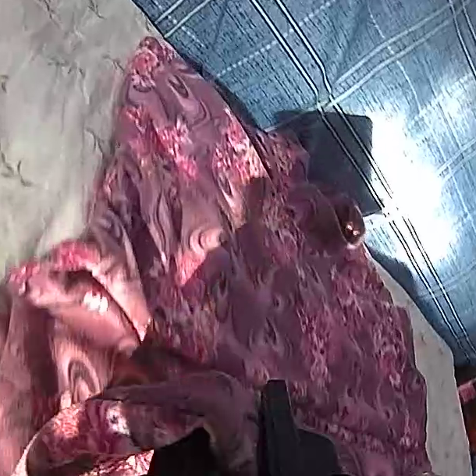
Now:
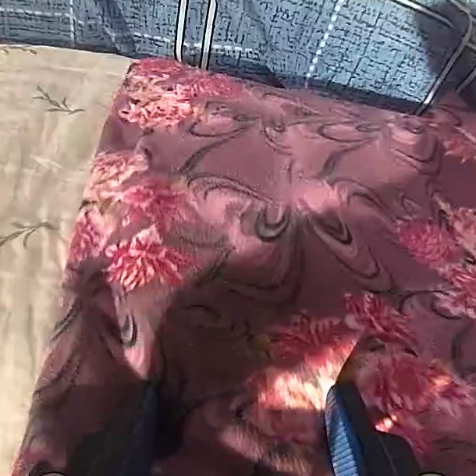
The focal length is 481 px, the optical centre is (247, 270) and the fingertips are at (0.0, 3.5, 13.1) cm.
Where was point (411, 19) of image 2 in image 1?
[296, 78]
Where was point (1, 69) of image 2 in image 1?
out of view
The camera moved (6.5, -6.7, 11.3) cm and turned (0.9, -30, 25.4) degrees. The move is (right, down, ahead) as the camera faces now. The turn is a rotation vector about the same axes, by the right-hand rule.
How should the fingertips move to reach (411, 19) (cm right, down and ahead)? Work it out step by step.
In image 1: (296, 78)
Lens distortion: too large to triangulate
Estimated depth ≈ 21.6 cm
Right of the camera ≈ 8.6 cm
Down from the camera ≈ -13.1 cm
From the fingertips = (right, down, depth) - fingertips = (8.6, -13.1, 21.6) - (0.0, 3.5, 13.1) = (8.6, -16.6, 8.5) cm
Would the fingertips close on that exact spot? no
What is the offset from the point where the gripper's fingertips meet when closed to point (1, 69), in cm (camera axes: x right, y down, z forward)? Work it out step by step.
In image 1: out of view, so can't triangulate
Estimated depth ≈ 18.4 cm
Right of the camera ≈ -11.1 cm
Down from the camera ≈ -9.1 cm
From the fingertips = (right, down, depth) - fingertips = (-11.1, -9.1, 18.4) - (0.0, 3.5, 13.1) = (-11.1, -12.6, 5.3) cm
Would the fingertips close on that exact spot? no
